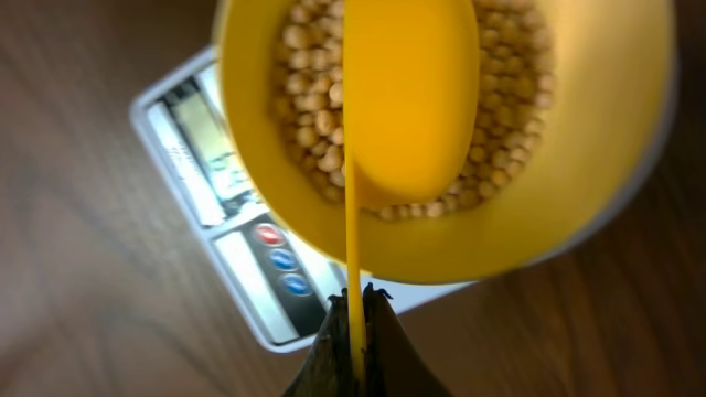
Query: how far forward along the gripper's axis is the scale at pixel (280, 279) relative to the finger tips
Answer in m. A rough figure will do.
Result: 0.08
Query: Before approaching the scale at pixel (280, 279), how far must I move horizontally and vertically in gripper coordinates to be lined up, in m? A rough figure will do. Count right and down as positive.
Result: -0.04, 0.04
